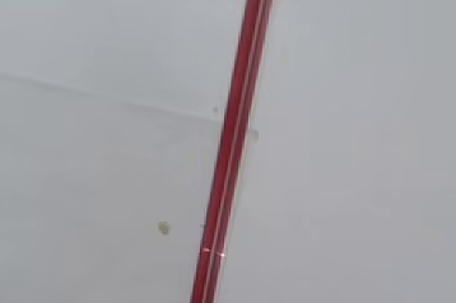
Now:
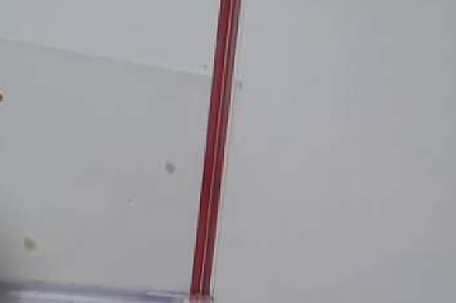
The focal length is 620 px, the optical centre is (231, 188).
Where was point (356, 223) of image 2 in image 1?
[374, 297]
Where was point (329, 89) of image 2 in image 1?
[358, 145]
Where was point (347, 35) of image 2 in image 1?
[385, 82]
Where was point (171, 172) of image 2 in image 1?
[164, 233]
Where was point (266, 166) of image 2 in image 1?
[278, 230]
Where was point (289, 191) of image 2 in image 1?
[302, 260]
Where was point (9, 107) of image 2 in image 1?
out of view
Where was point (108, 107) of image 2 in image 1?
[93, 154]
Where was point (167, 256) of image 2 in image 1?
out of view
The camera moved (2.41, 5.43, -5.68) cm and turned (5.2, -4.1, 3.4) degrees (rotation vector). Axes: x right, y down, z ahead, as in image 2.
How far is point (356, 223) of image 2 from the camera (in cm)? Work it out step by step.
Match in image 1: (374, 297)
Lens distortion: small
With the camera's turn undone = (374, 297) rotated by (-5.2, 4.1, -3.4) degrees = (433, 348)
Parallax in y = 348 − 223 = 125 px
Pixels from centre = 348 − 188 = 160 px
Depth = (focal length × move down − pixels from centre × move ahead) / parallax = (620 × 5.43 − 160 × (-5.68)) / 125 = (3366.6 − (-908.8)) / 125 = 4275.4 / 125 = 34.2 cm
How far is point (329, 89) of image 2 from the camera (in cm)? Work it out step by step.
Match in image 1: (358, 145)
Lens distortion: small
With the camera's turn undone = (358, 145) rotated by (-5.2, 4.1, -3.4) degrees = (403, 192)
Parallax in y = 192 − 89 = 103 px
Pixels from centre = 192 − 188 = 4 px
Depth = (focal length × move down − pixels from centre × move ahead) / parallax = (620 × 5.43 − 4 × (-5.68)) / 103 = (3366.6 − (-22.72)) / 103 = 3389.32 / 103 = 32.9 cm
